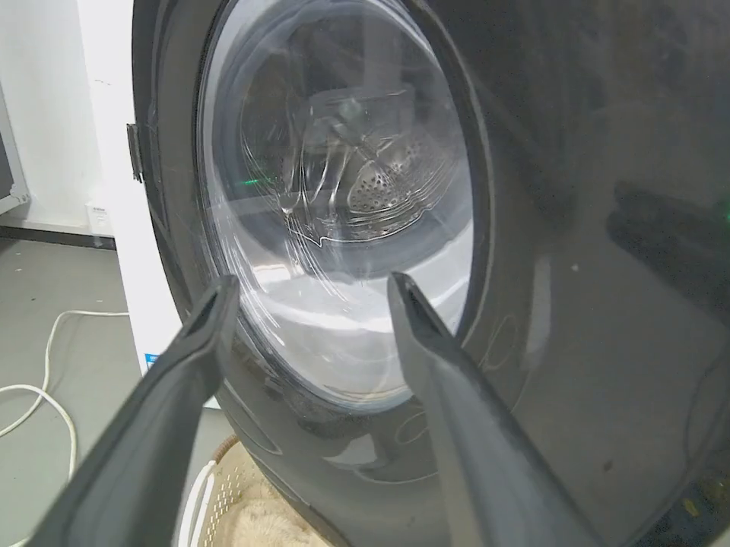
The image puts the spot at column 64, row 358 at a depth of 695 mm.
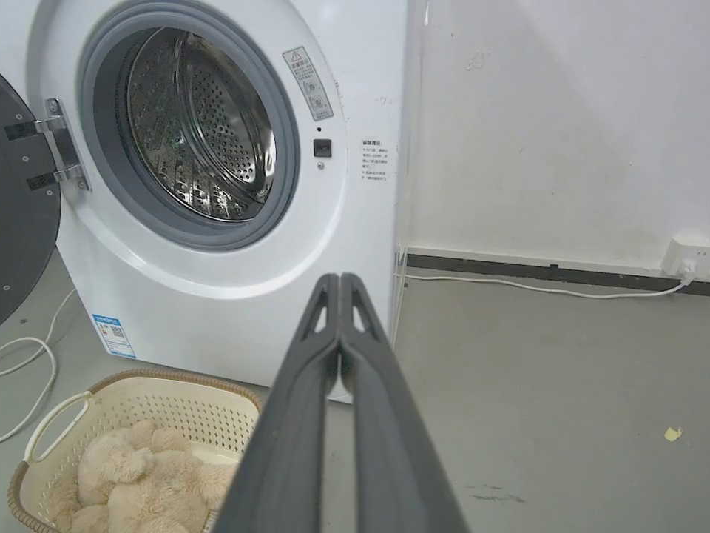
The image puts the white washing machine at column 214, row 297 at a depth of 592 mm.
